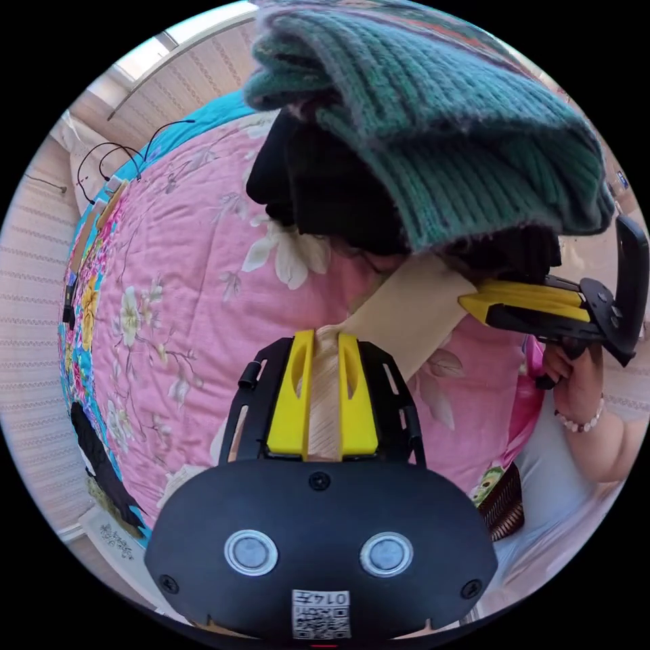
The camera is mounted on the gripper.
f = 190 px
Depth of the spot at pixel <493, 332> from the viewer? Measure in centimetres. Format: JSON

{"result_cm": 16.2}

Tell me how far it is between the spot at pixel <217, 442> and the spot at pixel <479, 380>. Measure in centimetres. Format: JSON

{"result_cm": 32.8}

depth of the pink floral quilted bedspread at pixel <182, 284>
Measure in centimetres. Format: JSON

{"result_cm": 21.9}

